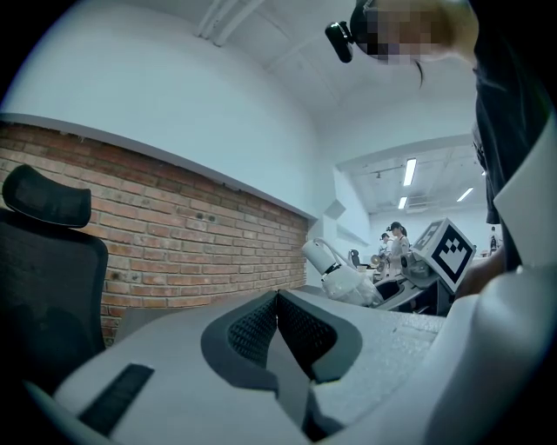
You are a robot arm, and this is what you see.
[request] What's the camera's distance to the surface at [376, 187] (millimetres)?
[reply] 3396 mm.
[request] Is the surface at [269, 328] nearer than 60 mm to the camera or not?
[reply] Nope.
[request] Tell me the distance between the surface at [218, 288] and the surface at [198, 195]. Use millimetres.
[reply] 565 mm.
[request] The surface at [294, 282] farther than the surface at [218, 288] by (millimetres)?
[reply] 536 mm.
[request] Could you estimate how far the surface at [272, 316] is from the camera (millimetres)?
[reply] 95 mm.
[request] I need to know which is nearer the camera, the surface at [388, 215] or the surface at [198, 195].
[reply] The surface at [198, 195].
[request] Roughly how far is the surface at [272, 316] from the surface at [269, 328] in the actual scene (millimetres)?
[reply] 10 mm.
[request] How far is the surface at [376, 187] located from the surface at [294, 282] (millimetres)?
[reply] 3976 mm.
